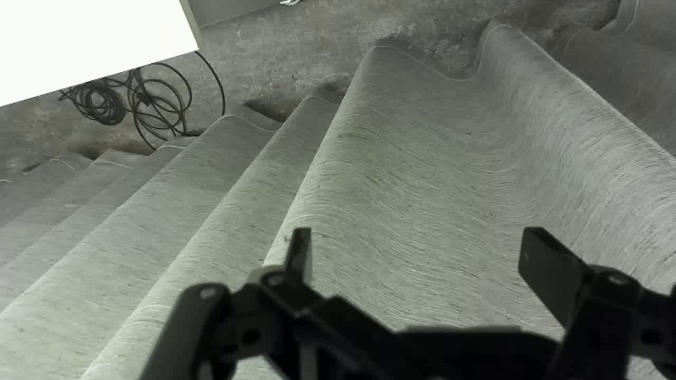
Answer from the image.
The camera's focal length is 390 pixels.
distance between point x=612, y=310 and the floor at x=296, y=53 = 1.60 meters
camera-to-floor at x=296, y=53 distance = 1.56 meters
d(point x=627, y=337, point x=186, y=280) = 0.58 meters
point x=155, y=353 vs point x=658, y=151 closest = point x=155, y=353
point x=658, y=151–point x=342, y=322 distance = 0.45 meters
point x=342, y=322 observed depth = 0.09 meters
